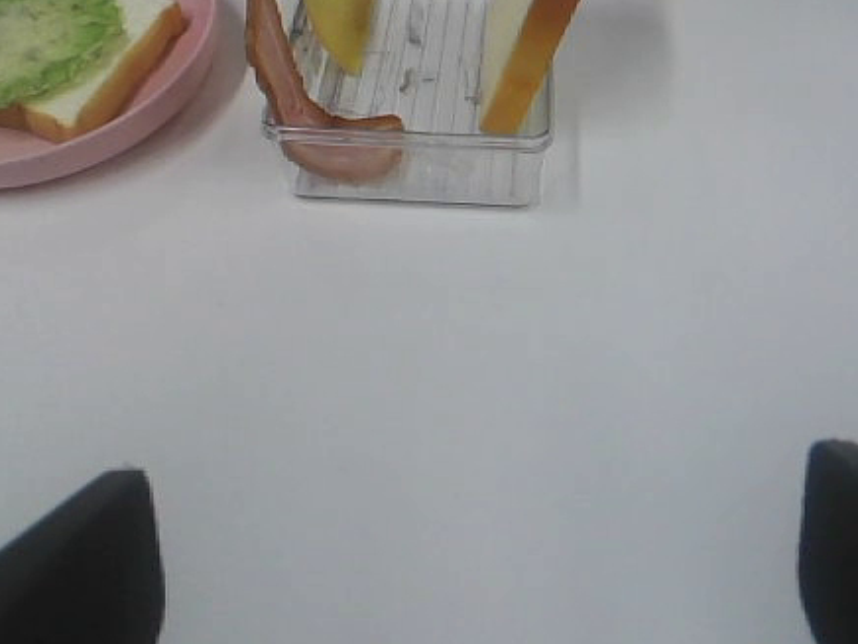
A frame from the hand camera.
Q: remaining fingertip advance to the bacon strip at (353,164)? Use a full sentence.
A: Along the gripper's pointing direction, the bacon strip at (353,164) lies ahead of the fingertips by 13.8 in.
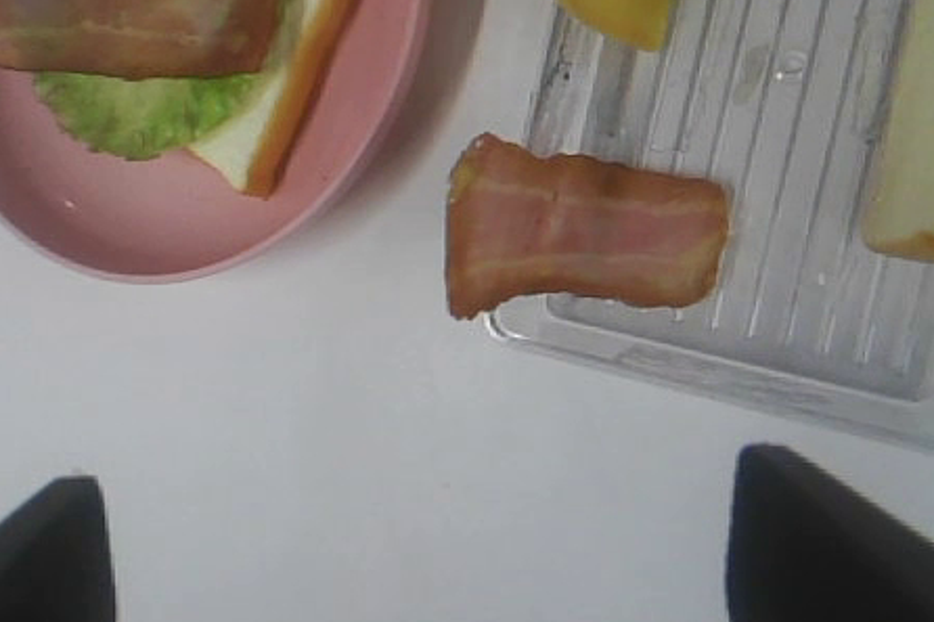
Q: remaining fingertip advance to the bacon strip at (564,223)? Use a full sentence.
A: Along the gripper's pointing direction, the bacon strip at (564,223) lies ahead of the fingertips by 7.9 in.
